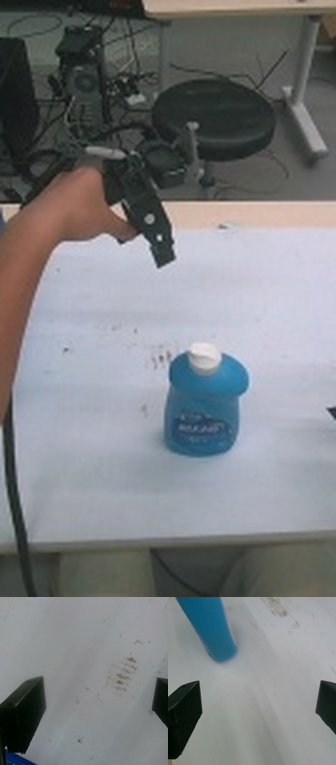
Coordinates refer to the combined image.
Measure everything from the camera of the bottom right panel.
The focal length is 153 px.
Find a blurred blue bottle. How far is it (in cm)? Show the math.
Position in the image: (209, 625)
Edges: (196, 631), (225, 614)
Apparent size = √((225 − 196)² + (631 − 614)²) = 34 px
Physical size ≈ 4.0 cm
Distance = focal length × physical size ÷ apparent size = 153 × 4.0 ÷ 34 = 18.0 cm
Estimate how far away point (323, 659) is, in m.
0.213
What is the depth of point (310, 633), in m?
0.235
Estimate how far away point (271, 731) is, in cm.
18.3
